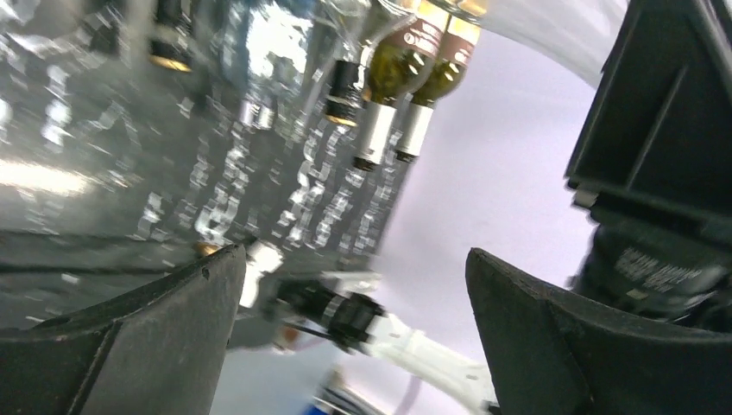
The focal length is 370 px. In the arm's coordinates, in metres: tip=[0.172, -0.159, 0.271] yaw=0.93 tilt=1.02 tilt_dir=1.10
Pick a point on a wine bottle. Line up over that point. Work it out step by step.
Wine bottle: at (461, 36)
Spot straight below the gripper: (33, 102)
Gap right in the image ~ 0.336 m
Gap up in the image ~ -0.016 m (measured parallel to the ground, though from here the point appears above the landing spot)
Image right, in the arm's axes = (cos(yaw), sin(yaw)) = (cos(0.93), sin(0.93)) = (0.598, 0.802)
Image up, in the arm's axes = (-sin(yaw), cos(yaw)) = (-0.802, 0.598)
Move = gap right * image right + gap up * image up = 0.336 * (0.598, 0.802) + (-0.016) * (-0.802, 0.598) = (0.214, 0.260) m
Goal = tip + move = (0.172, -0.159) + (0.214, 0.260) = (0.386, 0.101) m
Distance to move = sqrt(0.214**2 + 0.260**2) = 0.337 m
Lined up before moving (within 0.02 m)? 0.337 >= 0.02, so no
